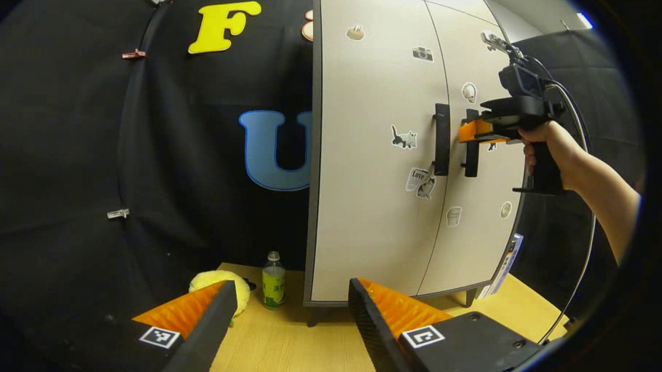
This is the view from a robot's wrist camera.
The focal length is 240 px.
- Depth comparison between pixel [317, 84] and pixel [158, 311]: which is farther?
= pixel [317, 84]
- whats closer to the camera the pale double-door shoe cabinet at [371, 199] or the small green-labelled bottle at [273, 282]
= pale double-door shoe cabinet
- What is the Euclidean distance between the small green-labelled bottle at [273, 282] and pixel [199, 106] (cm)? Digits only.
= 71.9
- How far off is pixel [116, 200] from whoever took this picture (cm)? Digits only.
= 58.4
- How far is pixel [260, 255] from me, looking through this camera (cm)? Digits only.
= 83.5
